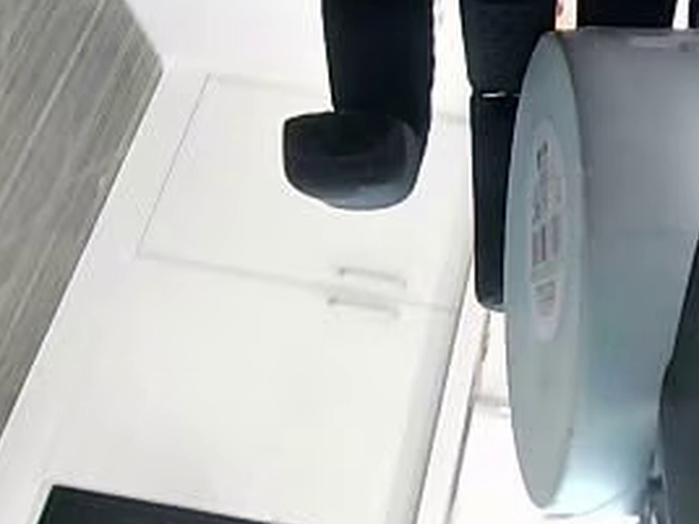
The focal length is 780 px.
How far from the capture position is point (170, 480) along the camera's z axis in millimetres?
1418

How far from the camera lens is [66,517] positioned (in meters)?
1.395

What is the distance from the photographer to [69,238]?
163.4 centimetres

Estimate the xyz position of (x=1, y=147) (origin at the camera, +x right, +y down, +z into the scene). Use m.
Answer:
(-0.545, -0.193, 1.398)

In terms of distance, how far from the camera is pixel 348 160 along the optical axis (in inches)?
4.92

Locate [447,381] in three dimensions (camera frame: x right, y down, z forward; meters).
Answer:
(0.174, 0.208, 1.379)

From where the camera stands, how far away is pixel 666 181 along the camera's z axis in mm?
78

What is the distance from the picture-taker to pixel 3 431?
150.9cm

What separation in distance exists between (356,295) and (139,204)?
1.465ft

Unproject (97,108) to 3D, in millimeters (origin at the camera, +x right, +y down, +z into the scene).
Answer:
(-464, -299, 1599)

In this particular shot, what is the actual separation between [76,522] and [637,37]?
1438 mm

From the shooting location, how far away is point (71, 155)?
1.572 meters

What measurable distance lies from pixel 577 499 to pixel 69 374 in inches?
59.15

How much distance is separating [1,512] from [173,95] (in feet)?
2.556

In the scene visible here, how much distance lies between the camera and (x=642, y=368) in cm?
7.9

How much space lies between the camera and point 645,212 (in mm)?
77
